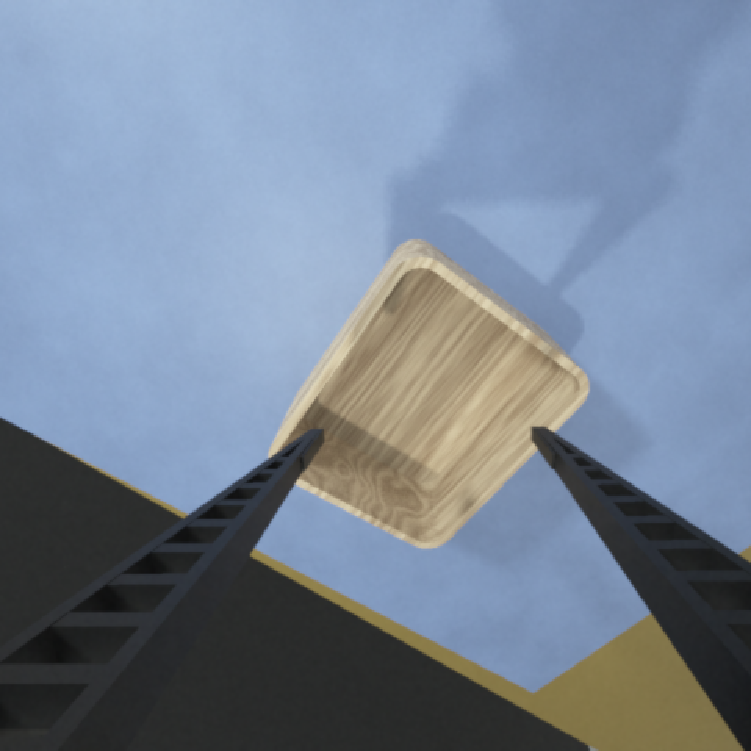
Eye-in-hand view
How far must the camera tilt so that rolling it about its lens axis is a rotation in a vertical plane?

65 degrees

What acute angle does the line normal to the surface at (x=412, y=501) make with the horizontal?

0 degrees

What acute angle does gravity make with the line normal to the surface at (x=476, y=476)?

90 degrees

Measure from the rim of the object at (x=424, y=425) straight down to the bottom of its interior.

51 millimetres

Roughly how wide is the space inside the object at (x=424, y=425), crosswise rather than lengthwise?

100 millimetres

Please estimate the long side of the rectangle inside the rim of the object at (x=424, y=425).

122 millimetres

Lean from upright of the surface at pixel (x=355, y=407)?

90 degrees

